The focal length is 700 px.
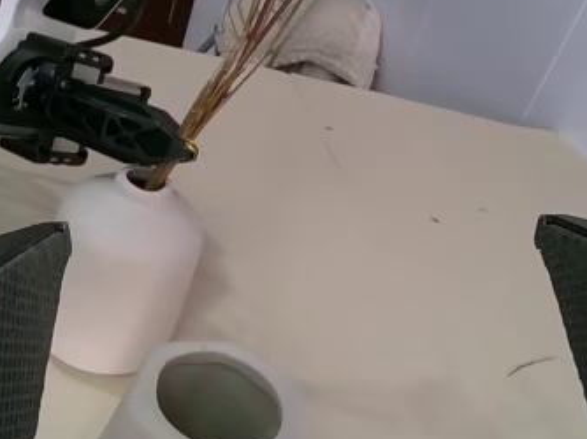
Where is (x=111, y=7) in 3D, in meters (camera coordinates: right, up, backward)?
(-0.094, 0.109, -0.350)

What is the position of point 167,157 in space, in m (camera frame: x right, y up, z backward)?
(-0.058, 0.029, -0.318)

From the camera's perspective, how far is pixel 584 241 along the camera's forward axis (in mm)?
92

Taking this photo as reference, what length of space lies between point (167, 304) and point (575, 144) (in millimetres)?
845

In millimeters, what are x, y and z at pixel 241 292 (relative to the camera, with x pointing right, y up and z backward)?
(-36, -49, -474)

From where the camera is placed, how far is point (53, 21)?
0.339 metres

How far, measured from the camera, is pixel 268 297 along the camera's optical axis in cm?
47.7

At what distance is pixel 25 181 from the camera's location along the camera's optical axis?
0.485 m

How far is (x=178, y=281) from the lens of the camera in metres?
0.339

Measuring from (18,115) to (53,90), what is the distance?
2.5 cm

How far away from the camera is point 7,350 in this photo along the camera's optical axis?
78 mm

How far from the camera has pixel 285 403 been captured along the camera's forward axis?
17.8cm

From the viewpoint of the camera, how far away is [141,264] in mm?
325

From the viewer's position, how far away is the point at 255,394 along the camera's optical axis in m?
0.180

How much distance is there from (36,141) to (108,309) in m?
0.096
